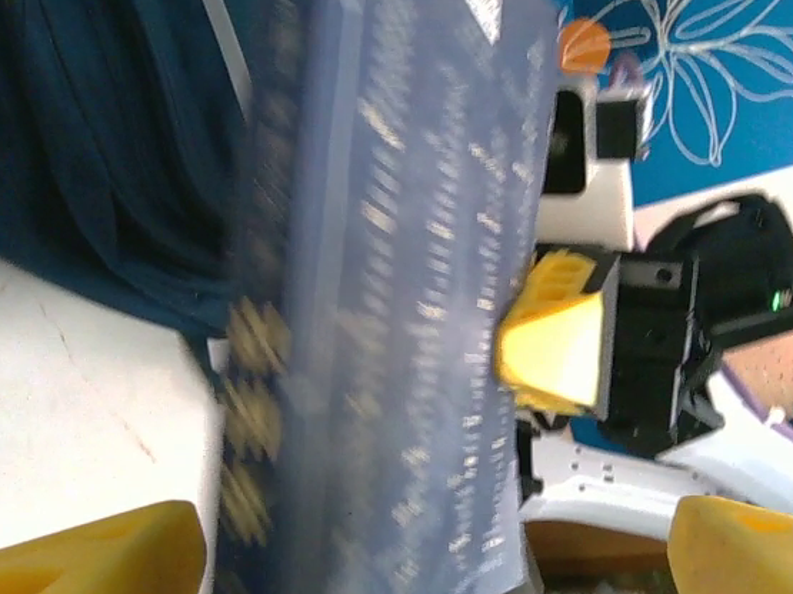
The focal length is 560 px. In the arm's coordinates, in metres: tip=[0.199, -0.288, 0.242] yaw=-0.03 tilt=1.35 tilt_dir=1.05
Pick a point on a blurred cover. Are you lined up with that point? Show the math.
Blurred cover: at (399, 334)
Where the gripper would land, going straight down: (355, 536)
Gap right in the picture ~ -0.008 m, ignoring height (the point only appears right of the landing spot because of the viewpoint)
Gap up in the picture ~ 0.035 m
Picture right, in the arm's axes = (cos(yaw), sin(yaw)) = (cos(-0.03), sin(-0.03)) = (1.000, -0.030)
Picture up, in the arm's axes = (-sin(yaw), cos(yaw)) = (0.030, 1.000)
Move = gap right * picture right + gap up * picture up = -0.008 * (1.000, -0.030) + 0.035 * (0.030, 1.000) = (-0.007, 0.035) m
Target = tip + move = (0.199, -0.288) + (-0.007, 0.035) = (0.192, -0.253) m
Length of the move = sqrt((-0.007)**2 + 0.035**2) = 0.036 m
Lined up (within 0.02 m)? 0.036 >= 0.02, so no
